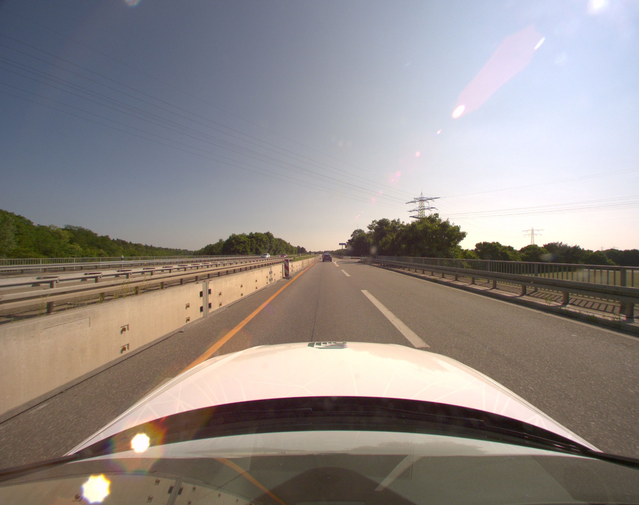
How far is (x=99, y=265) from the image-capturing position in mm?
22209

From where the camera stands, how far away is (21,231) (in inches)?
2306

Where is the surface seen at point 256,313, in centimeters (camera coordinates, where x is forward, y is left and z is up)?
(614, 174, -157)

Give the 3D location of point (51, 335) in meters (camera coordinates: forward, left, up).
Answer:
(2.60, 2.96, -0.91)

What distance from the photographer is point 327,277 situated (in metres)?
15.3

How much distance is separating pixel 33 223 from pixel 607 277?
108 meters

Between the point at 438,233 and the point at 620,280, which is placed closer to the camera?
the point at 620,280

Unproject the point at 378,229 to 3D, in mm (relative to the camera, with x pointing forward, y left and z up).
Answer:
(42169, -9595, 3695)

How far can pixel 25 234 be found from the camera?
59067mm

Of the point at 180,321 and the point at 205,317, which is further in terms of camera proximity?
the point at 205,317

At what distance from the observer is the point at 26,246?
54353mm

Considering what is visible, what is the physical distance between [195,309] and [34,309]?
4.60 meters

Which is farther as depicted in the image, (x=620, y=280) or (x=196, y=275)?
(x=196, y=275)

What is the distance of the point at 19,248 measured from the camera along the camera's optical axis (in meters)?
52.0

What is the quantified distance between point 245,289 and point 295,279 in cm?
609

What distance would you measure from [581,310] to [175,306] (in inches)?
353

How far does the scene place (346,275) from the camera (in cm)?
1604

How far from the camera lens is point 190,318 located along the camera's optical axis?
5.04 meters

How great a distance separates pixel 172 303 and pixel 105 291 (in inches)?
169

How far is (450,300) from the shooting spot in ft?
24.2

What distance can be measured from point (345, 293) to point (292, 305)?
2617 mm

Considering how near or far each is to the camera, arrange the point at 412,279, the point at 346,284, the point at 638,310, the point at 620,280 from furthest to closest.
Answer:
the point at 412,279
the point at 346,284
the point at 620,280
the point at 638,310

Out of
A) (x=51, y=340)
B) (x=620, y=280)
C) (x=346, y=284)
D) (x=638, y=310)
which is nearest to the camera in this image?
(x=51, y=340)
